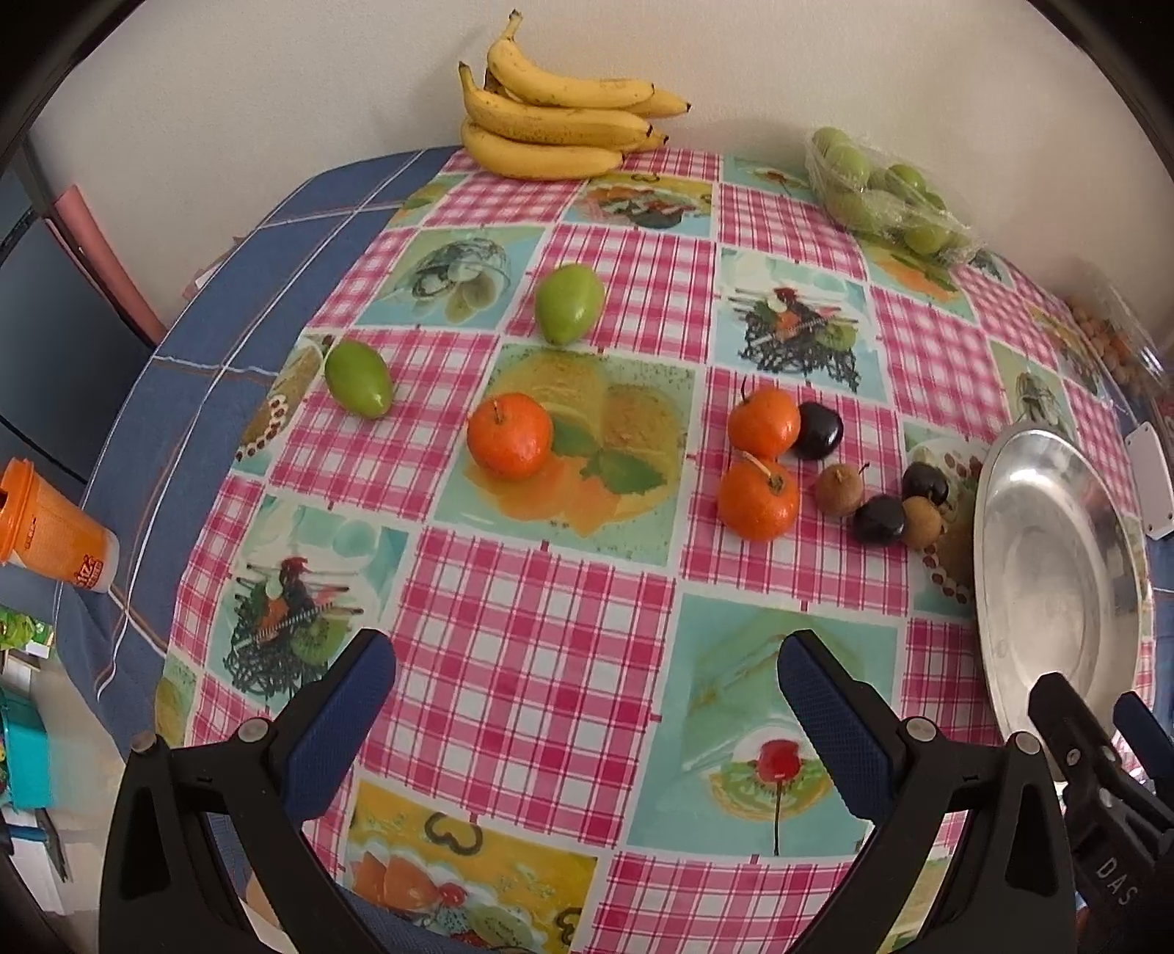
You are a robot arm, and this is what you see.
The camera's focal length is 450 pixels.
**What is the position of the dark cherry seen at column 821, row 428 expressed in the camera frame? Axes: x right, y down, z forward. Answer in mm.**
(118, -38, 201)

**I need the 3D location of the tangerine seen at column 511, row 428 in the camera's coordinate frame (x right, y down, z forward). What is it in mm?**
(-32, -33, 195)

